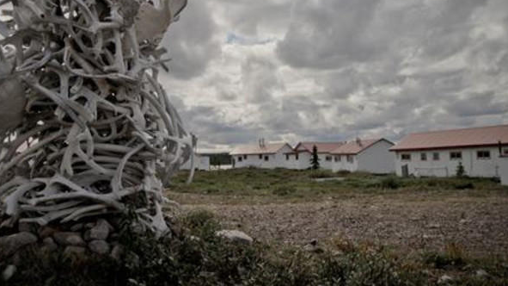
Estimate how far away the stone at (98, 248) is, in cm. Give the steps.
Endpoints: (88, 246), (109, 246)
Physical span ≈ 24.1 cm
Span in pixels = 109 - 88 = 21 px
Focal length ≈ 490 px
Distance = focal length × physical span / span in pixels = 490 × 24.1 / 21 = 562.3 cm
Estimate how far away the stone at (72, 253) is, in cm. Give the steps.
Endpoints: (62, 253), (85, 253)
Physical span ≈ 24.6 cm
Span in pixels = 85 - 62 = 23 px
Distance = focal length × physical span / span in pixels = 490 × 24.6 / 23 = 524.1 cm
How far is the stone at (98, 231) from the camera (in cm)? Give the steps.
Endpoints: (86, 230), (111, 230)
Physical span ≈ 29.8 cm
Span in pixels = 111 - 86 = 25 px
Distance = focal length × physical span / span in pixels = 490 × 29.8 / 25 = 584.1 cm
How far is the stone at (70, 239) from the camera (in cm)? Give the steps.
Endpoints: (53, 238), (82, 238)
Physical span ≈ 33.2 cm
Span in pixels = 82 - 53 = 29 px
Distance = focal length × physical span / span in pixels = 490 × 33.2 / 29 = 561.0 cm
